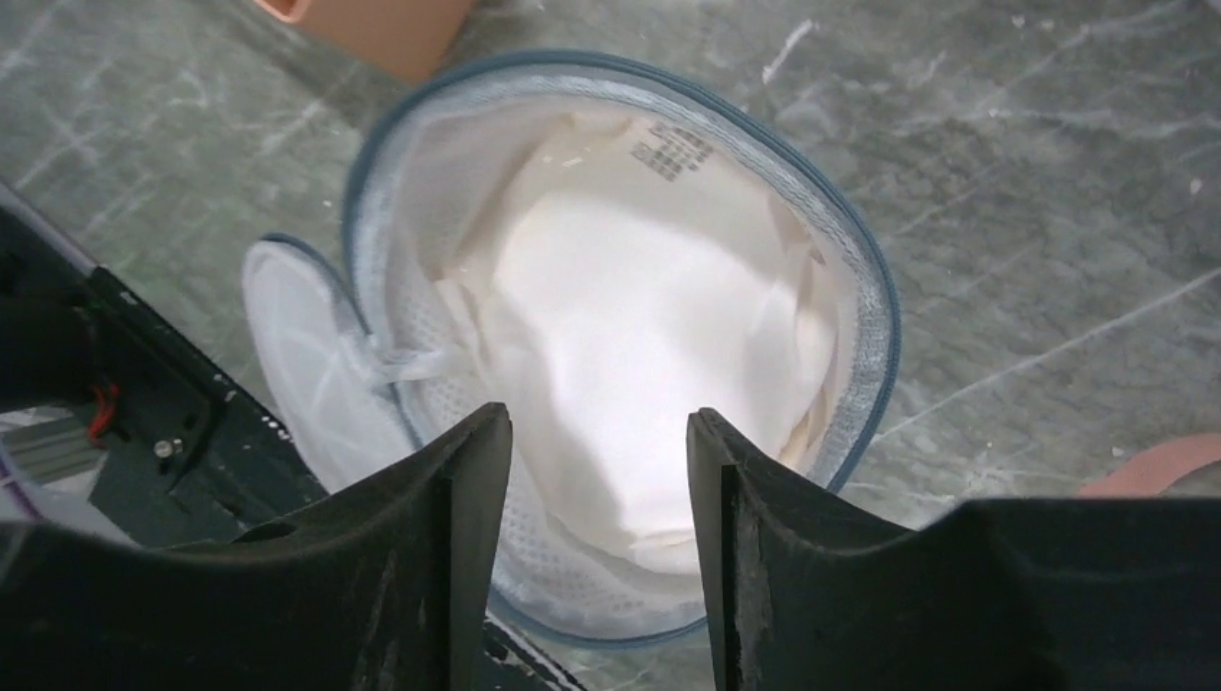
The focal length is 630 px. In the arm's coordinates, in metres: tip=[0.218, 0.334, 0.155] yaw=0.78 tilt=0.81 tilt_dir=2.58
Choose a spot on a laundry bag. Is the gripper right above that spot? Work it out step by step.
Laundry bag: pixel (616, 274)
Where the gripper would land: (648, 383)
Error right in the picture ≈ -0.011 m
Error up in the picture ≈ 0.036 m
Picture right, in the arm's axes = (cos(yaw), sin(yaw)) = (cos(0.78), sin(0.78)) = (0.711, 0.703)
Picture up, in the arm's axes = (-sin(yaw), cos(yaw)) = (-0.703, 0.711)
Move = error right × picture right + error up × picture up = -0.011 × (0.711, 0.703) + 0.036 × (-0.703, 0.711) = (-0.033, 0.018) m
New position = tip + move = (0.218, 0.334) + (-0.033, 0.018) = (0.185, 0.352) m
Distance to move = √((-0.033)² + 0.018²) = 0.038 m
Lined up (within 0.02 m)? 0.038 ≥ 0.02, so no
